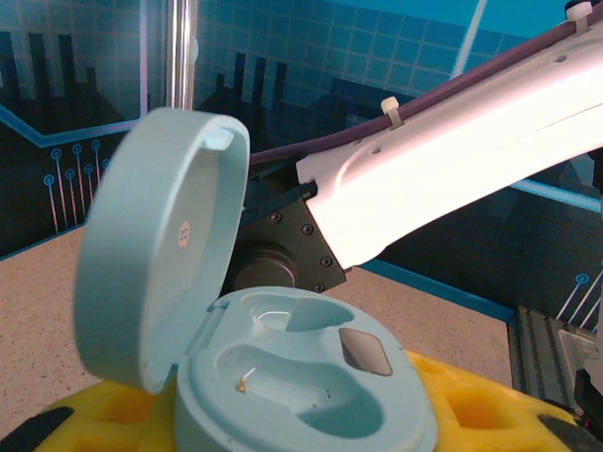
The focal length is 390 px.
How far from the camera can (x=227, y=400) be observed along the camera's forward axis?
4.9cm

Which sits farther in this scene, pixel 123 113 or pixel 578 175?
pixel 123 113

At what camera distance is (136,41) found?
0.658 m

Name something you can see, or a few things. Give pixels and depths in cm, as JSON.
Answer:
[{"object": "lid", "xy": [154, 250], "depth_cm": 4.4}]

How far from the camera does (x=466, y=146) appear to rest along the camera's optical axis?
0.612ft

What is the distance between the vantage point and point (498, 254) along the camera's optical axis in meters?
0.654

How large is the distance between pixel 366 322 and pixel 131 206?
0.182 feet

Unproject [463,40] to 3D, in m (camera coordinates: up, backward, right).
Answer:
(0.273, -0.567, 0.238)

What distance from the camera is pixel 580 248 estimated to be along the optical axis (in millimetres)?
599

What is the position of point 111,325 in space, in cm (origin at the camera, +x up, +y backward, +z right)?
(-1.2, -4.5, -2.3)

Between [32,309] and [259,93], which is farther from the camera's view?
[259,93]

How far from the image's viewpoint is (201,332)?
0.069 meters

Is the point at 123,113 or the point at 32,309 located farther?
the point at 123,113

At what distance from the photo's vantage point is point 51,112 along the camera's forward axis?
0.567 m

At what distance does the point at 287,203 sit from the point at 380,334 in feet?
0.384

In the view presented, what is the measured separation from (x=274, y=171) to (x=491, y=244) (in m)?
0.545

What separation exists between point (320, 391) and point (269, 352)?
1.0cm

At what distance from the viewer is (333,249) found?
20.1 cm
